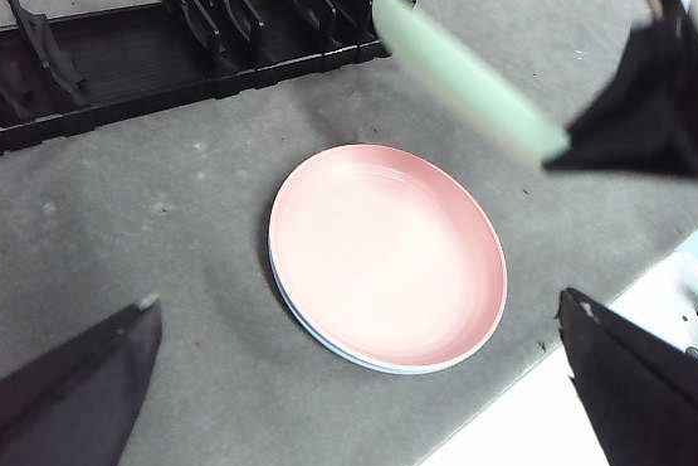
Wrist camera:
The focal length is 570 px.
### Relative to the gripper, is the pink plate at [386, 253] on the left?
nope

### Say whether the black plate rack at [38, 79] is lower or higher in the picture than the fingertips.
higher

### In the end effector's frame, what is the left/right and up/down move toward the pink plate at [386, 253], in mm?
right by 20 millimeters and down by 165 millimeters

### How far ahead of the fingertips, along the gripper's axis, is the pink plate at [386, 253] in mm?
326 millimeters

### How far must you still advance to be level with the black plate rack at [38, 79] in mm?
356 millimeters

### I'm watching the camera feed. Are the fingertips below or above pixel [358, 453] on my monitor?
above

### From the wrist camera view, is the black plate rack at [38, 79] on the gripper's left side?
yep

